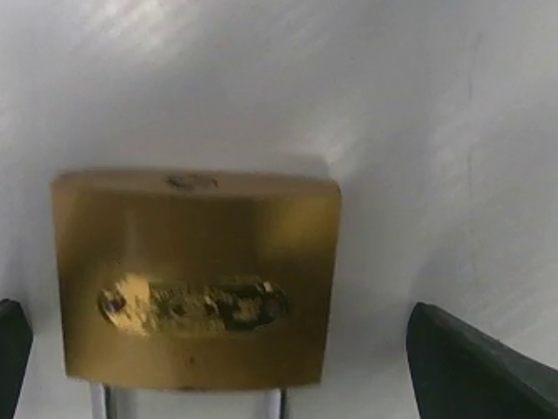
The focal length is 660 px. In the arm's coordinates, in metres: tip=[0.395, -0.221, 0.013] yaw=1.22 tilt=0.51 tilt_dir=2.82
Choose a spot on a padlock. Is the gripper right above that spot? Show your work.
Padlock: at (196, 276)
Spot straight below the gripper: (214, 312)
Error right in the image ≈ -0.002 m
Error up in the image ≈ 0.016 m
Image right, in the arm's axes = (cos(yaw), sin(yaw)) = (cos(1.22), sin(1.22)) = (0.344, 0.939)
Image up, in the arm's axes = (-sin(yaw), cos(yaw)) = (-0.939, 0.344)
Move = error right × image right + error up × image up = -0.002 × (0.344, 0.939) + 0.016 × (-0.939, 0.344) = (-0.016, 0.004) m
New position = tip + move = (0.395, -0.221) + (-0.016, 0.004) = (0.379, -0.217) m
Distance to move = √((-0.016)² + 0.004²) = 0.016 m
Lined up (within 0.02 m)? 0.016 < 0.02, so yes
